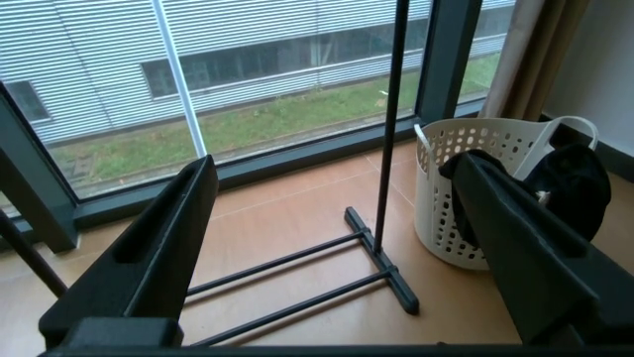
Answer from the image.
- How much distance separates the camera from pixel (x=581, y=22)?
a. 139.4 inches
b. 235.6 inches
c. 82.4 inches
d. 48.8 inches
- d. 48.8 inches
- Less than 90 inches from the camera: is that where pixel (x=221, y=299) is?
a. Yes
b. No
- a. Yes
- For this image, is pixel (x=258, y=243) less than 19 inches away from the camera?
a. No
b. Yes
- a. No
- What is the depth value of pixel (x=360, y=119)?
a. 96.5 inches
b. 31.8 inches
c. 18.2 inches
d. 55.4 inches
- d. 55.4 inches
